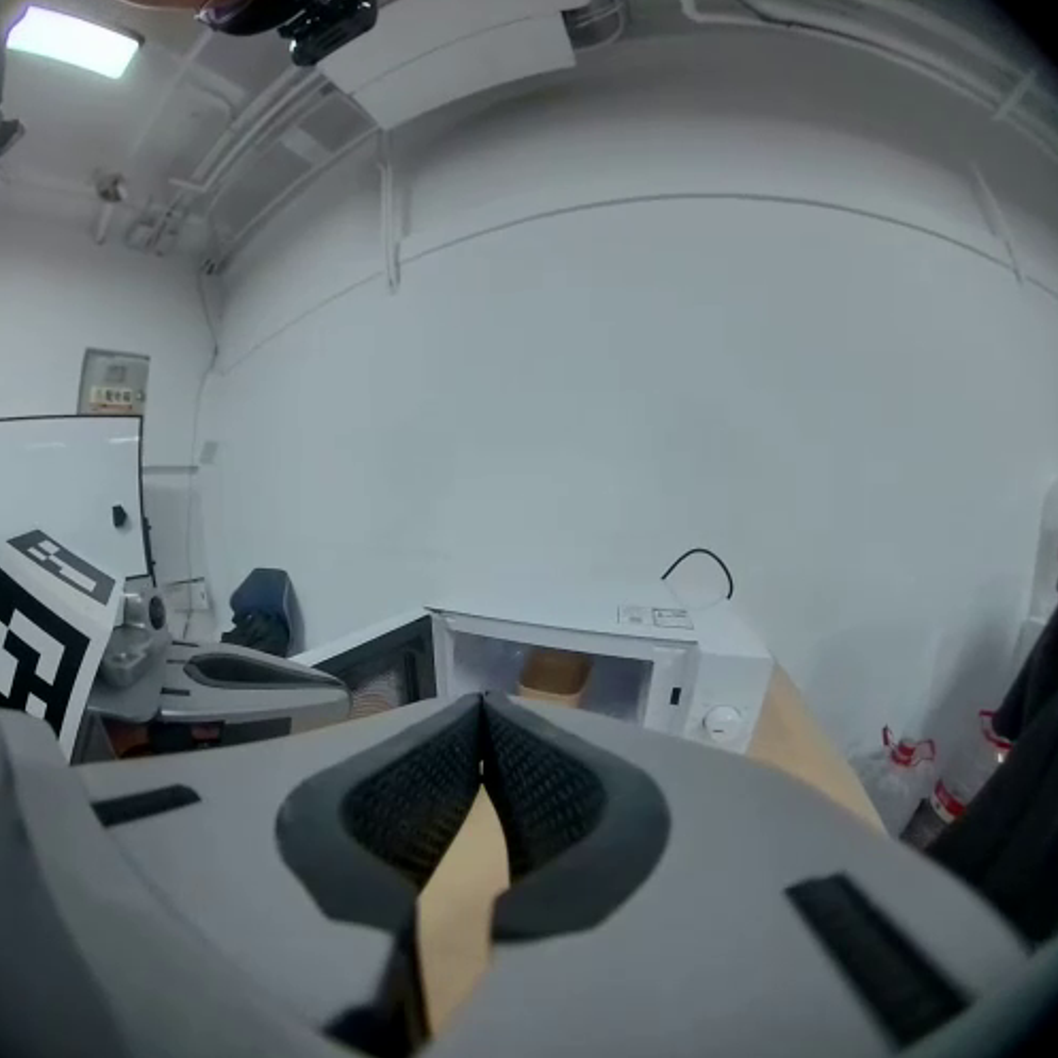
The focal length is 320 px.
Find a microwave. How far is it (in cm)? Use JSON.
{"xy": [667, 667], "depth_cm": 31.8}
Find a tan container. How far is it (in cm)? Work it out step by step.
Location: (554, 675)
Opposite edges: (523, 670), (586, 682)
Size in pixels = √((586 - 523)² + (682 - 670)²) = 64 px
Physical size ≈ 10.7 cm
Depth = focal length · physical size / size in pixels = 320 · 10.7 / 64 = 53.5 cm
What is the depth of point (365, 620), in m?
1.248
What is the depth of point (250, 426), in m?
1.486
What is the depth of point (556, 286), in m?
0.816
